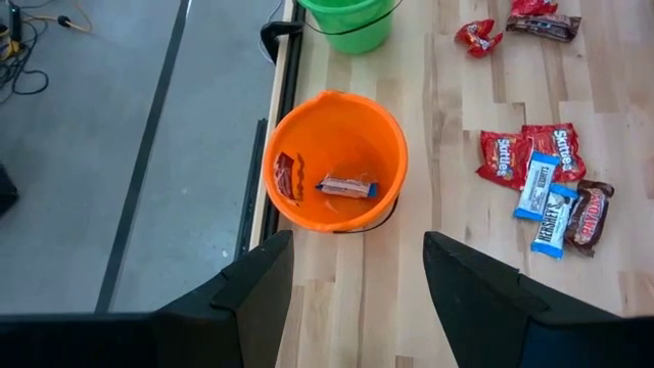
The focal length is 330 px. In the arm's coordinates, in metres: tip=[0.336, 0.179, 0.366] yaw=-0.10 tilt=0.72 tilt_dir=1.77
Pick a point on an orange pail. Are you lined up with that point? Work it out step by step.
Orange pail: pixel (337, 153)
Going straight down, the gripper lands at: (407, 289)
Offset right in the picture: about -0.085 m
Offset up in the picture: about 0.192 m
Picture right, in the arm's axes = (cos(yaw), sin(yaw)) = (cos(-0.10), sin(-0.10)) = (0.995, -0.100)
Picture up, in the arm's axes = (-sin(yaw), cos(yaw)) = (0.100, 0.995)
Move = offset right * picture right + offset up * picture up = -0.085 * (0.995, -0.100) + 0.192 * (0.100, 0.995) = (-0.065, 0.200) m
New position = tip + move = (0.336, 0.179) + (-0.065, 0.200) = (0.271, 0.379) m
Distance to move = sqrt((-0.065)^2 + 0.200^2) = 0.210 m
Lined up (within 0.02 m)? 0.210 >= 0.02, so no
